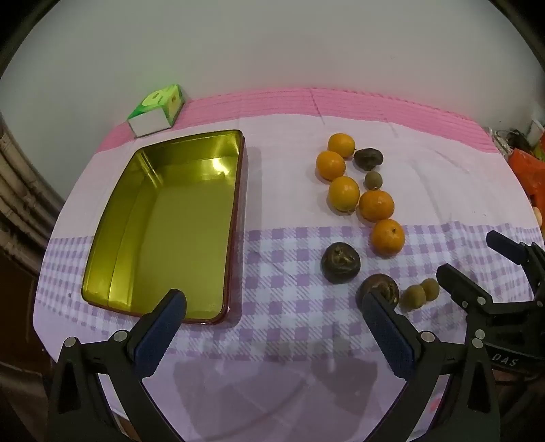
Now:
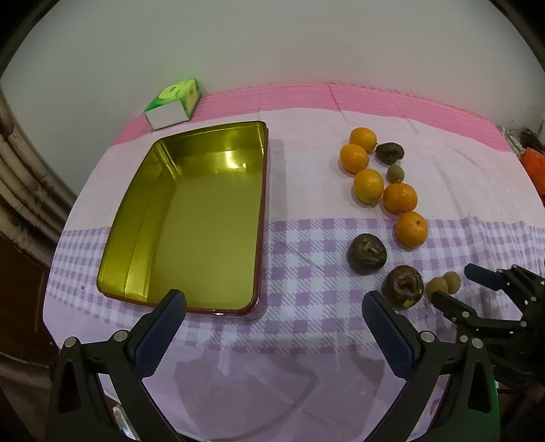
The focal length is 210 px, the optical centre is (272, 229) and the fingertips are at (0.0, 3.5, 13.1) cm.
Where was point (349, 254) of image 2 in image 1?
[322, 263]
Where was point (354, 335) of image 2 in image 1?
[326, 343]
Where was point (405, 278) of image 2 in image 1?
[379, 287]
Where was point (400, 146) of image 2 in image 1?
[379, 151]
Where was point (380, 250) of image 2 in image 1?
[354, 258]
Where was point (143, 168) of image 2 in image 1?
[125, 176]
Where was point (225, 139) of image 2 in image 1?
[203, 148]
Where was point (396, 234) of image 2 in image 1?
[372, 242]
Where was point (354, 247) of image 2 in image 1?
[327, 256]
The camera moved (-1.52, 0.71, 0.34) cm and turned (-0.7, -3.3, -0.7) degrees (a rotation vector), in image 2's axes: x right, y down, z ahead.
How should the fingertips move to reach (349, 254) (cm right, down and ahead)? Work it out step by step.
In image 1: (322, 263)
Lens distortion: too large to triangulate
Depth by eye ~ 19.2 cm
Right of the camera ~ 7.4 cm
Down from the camera ~ 2.4 cm
Offset = (right, down, depth) - fingertips = (7.4, 2.4, 19.2) - (0.0, 3.5, 13.1) = (7.4, -1.1, 6.1) cm
Is that point where the fingertips would close? no
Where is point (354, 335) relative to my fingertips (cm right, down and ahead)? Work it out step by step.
In image 1: (326, 343)
Lens distortion: too large to triangulate
Depth by eye ~ 16.0 cm
Right of the camera ~ 7.2 cm
Down from the camera ~ 9.4 cm
Offset = (right, down, depth) - fingertips = (7.2, 9.4, 16.0) - (0.0, 3.5, 13.1) = (7.2, 5.9, 2.9) cm
Is that point where the fingertips would close? no
